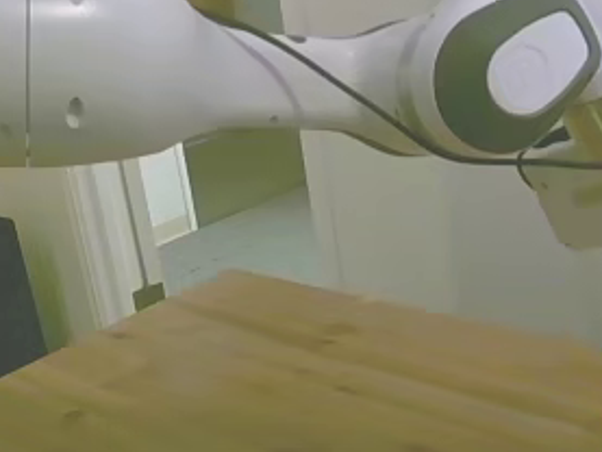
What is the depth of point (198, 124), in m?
0.492
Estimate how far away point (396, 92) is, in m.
0.524
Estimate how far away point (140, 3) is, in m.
0.409
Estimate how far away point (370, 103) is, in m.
0.567
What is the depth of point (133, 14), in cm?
40.4
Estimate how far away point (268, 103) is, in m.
0.549
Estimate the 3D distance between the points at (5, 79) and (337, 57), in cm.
24.4
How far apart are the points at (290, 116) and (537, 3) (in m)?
0.176
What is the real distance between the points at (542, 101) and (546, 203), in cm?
16.9
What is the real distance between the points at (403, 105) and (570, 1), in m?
0.115
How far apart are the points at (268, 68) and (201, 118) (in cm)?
7.8
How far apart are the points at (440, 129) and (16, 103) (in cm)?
23.1
